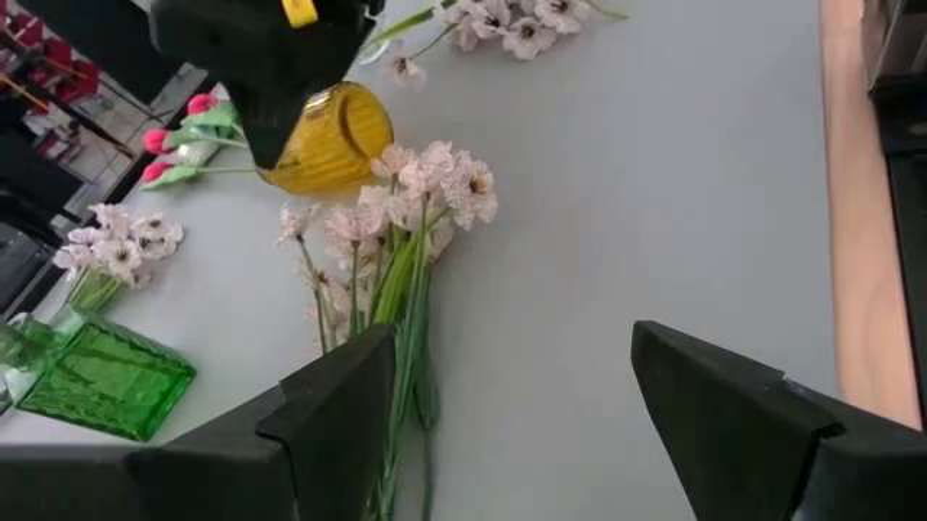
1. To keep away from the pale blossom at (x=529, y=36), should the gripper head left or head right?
Left
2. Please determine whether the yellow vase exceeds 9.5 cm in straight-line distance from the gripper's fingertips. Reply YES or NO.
YES
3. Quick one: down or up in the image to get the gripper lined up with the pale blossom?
Up
